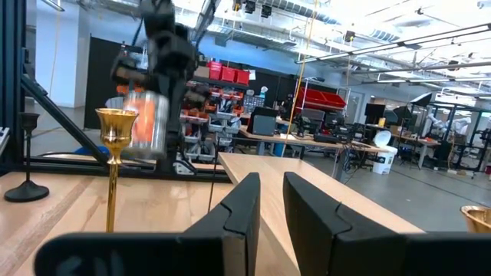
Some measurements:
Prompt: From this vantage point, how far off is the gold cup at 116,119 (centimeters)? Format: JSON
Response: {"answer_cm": 20.3}

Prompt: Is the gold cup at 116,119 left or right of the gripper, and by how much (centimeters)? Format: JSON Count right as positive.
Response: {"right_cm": -11.8}

